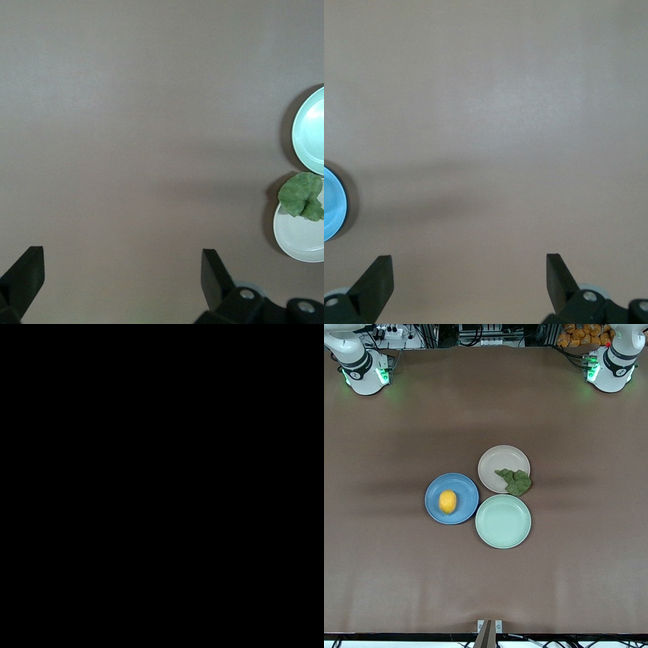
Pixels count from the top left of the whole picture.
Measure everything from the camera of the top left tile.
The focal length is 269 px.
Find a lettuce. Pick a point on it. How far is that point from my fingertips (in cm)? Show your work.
Where the fingertips would meet: at (123, 262), depth: about 16.4 cm
Lettuce: at (302, 195), depth: about 55.9 cm
Ahead = object depth - fingertip depth = 55.9 - 16.4 = 39.5 cm
Right of the fingertips: about 35.3 cm
Down from the fingertips: about 1.1 cm
Distance = sqrt(ahead^2 + right^2 + down^2) = sqrt(39.5^2 + 35.3^2 + 1.1^2) = 53.0 cm
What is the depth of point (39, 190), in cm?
60.9
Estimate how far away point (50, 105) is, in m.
0.575
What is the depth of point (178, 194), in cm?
60.5
